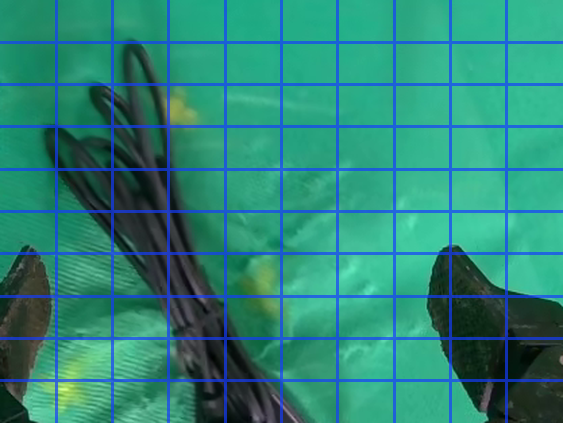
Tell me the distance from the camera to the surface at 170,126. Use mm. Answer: 195 mm.
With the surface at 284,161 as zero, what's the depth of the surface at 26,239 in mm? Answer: -35 mm.
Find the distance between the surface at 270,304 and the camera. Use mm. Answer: 206 mm.
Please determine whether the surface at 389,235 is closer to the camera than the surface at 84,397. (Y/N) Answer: N.
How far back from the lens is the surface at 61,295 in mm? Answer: 180 mm.
